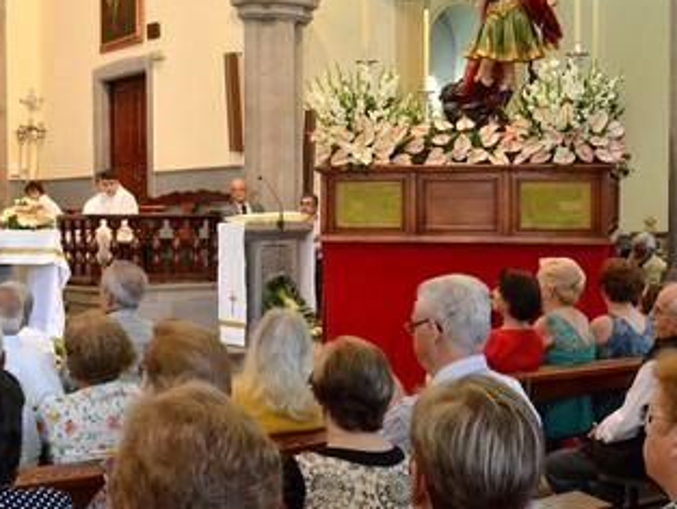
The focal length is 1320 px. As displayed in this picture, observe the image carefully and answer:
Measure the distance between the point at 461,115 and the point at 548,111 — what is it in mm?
827

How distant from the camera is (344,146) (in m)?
8.45

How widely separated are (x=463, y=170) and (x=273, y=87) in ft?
14.8

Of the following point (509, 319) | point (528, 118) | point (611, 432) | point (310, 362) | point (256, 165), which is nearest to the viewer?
point (310, 362)

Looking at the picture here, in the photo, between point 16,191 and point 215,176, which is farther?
point 16,191

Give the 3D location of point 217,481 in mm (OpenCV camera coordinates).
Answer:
(-148, 279, 1603)

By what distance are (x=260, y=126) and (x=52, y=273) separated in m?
3.86

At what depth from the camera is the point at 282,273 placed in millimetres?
9719

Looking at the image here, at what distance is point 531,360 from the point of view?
192 inches

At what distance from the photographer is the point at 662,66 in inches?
587

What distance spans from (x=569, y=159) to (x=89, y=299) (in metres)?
5.21

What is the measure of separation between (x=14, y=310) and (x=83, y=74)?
10312 mm

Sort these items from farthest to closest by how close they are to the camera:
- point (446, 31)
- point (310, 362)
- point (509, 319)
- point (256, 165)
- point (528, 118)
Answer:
1. point (446, 31)
2. point (256, 165)
3. point (528, 118)
4. point (509, 319)
5. point (310, 362)

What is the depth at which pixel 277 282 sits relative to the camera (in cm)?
924

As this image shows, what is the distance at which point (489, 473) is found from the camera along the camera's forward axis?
6.17ft

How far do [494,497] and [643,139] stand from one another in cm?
1377

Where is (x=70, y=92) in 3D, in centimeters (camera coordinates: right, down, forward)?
(-306, -186, 1496)

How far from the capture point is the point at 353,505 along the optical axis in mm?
2802

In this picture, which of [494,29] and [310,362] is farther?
[494,29]

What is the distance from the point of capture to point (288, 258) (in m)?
10.1

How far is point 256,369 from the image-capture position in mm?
3578

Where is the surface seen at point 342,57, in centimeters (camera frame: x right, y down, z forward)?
(3, -193, 1314)

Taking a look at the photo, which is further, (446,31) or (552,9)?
(446,31)
